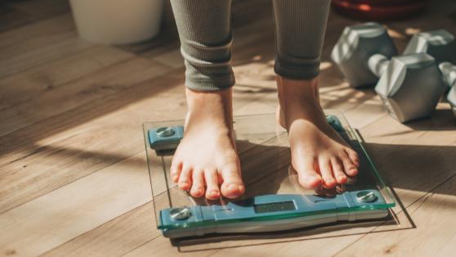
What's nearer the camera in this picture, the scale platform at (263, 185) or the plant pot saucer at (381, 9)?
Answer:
the scale platform
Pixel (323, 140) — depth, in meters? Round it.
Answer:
1.5 meters
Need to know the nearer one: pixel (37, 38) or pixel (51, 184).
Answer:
pixel (51, 184)
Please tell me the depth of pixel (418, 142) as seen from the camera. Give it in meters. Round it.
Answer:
1.6 meters
